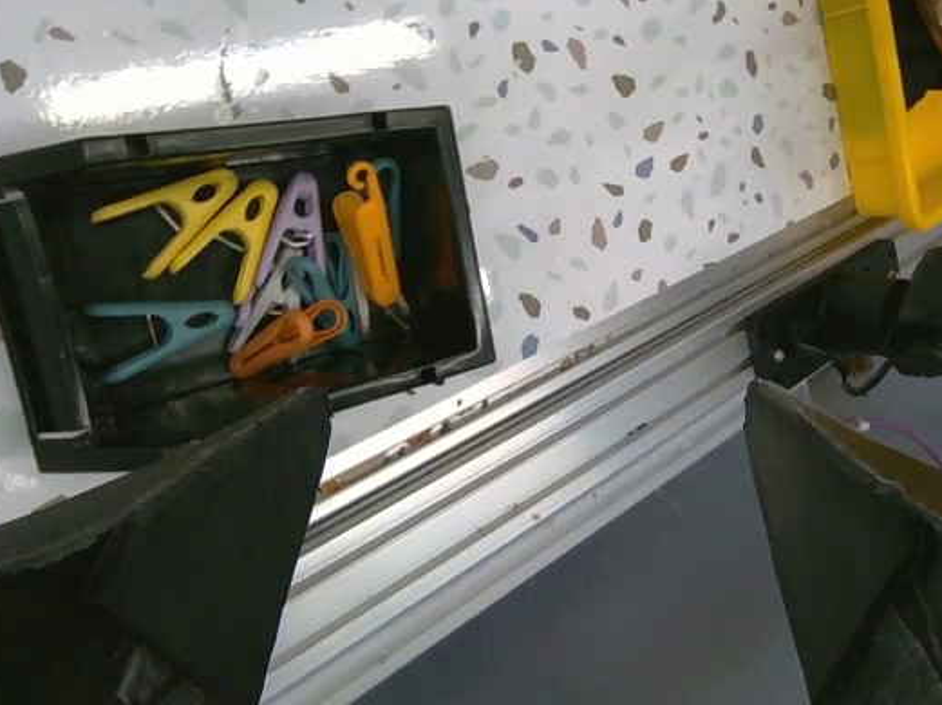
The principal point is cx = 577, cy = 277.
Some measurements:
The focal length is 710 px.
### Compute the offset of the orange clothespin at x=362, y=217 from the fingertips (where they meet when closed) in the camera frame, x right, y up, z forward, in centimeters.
-9.1, 5.2, 17.8

